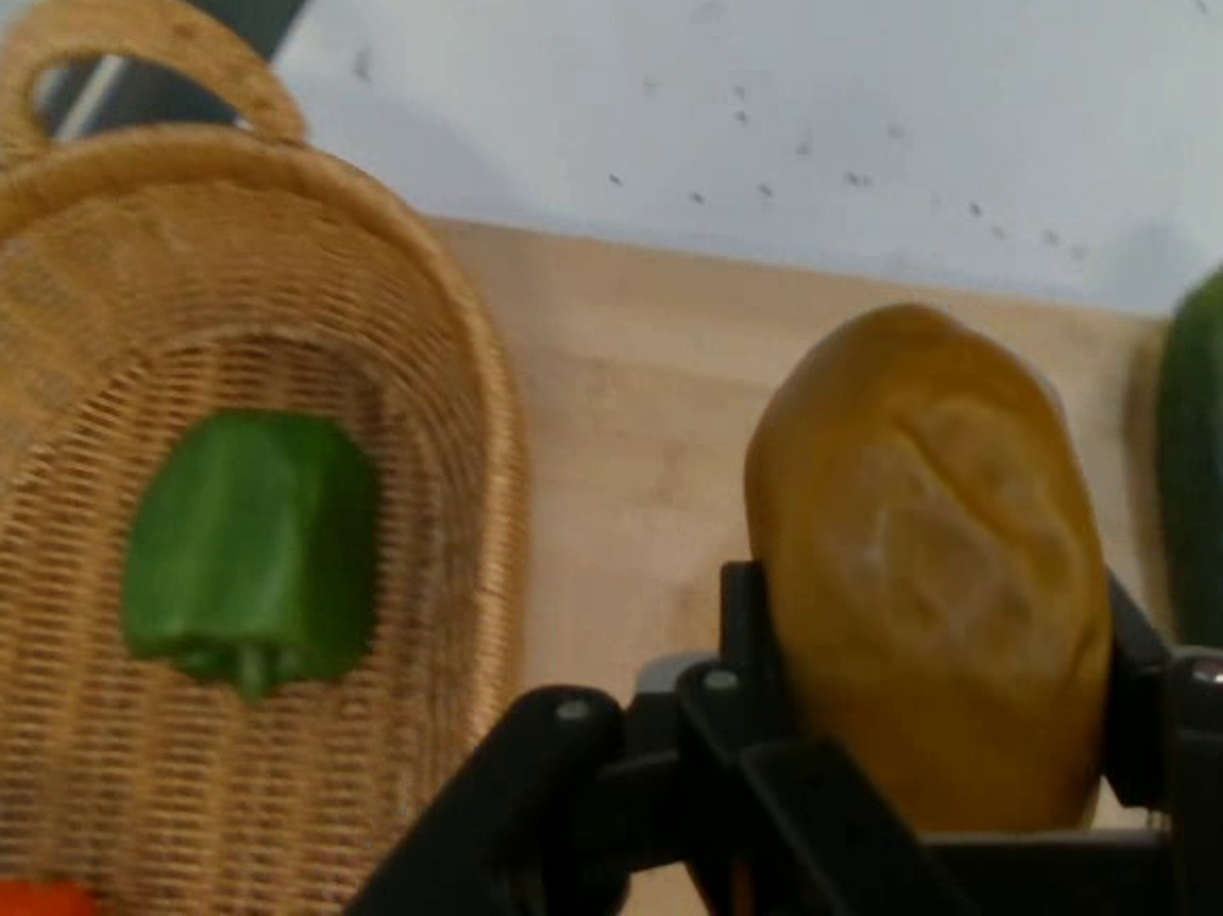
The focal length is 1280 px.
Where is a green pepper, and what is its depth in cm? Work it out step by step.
Position in the image: (252, 555)
Endpoints: (244, 696), (256, 411)
Apparent size = sqrt((256 - 244)^2 + (696 - 411)^2) = 285 px
Physical size ≈ 8.7 cm
Distance = focal length * physical size / apparent size = 1280 * 8.7 / 285 = 39.1 cm
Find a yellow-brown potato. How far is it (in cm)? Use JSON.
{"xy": [929, 563], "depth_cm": 14.6}
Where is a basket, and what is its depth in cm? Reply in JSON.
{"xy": [191, 221], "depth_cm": 45.0}
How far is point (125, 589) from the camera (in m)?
0.378
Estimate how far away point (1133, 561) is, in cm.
40.0
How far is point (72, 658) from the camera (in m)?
0.442
